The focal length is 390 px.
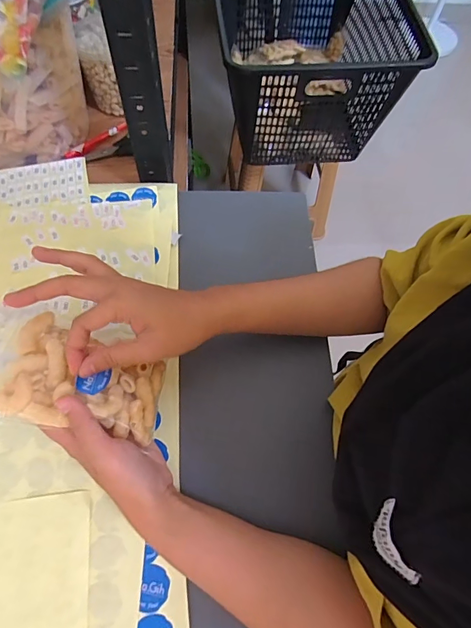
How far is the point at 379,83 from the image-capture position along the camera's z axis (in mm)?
819

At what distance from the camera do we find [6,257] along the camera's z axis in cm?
39.6

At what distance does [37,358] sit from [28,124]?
0.331 metres

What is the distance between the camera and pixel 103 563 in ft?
1.009

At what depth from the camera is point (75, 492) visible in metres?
0.323

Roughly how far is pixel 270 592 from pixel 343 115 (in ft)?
3.098

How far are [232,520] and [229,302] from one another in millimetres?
163

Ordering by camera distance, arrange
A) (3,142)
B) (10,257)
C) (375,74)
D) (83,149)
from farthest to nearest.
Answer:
(375,74), (83,149), (3,142), (10,257)

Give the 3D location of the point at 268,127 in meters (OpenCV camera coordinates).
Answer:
(0.077, -0.452, 0.918)

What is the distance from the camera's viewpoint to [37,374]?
0.945ft

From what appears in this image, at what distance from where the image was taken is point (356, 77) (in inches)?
31.15

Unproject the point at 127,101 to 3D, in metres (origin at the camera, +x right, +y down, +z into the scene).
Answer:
(-0.109, -0.216, 0.380)

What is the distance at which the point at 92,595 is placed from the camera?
299 millimetres

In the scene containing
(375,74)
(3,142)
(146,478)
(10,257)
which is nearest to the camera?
(146,478)

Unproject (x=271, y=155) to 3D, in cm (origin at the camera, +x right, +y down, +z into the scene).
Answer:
(9.2, -42.6, 101.9)

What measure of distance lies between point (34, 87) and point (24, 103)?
2.3 centimetres

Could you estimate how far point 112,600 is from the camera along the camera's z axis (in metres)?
0.299

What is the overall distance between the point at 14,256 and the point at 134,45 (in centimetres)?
23.5

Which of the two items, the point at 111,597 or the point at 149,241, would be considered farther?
the point at 149,241

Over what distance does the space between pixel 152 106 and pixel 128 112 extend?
0.027m

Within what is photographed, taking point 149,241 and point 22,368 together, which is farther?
point 149,241

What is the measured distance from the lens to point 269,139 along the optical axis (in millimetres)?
956

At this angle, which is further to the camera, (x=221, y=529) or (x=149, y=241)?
(x=149, y=241)
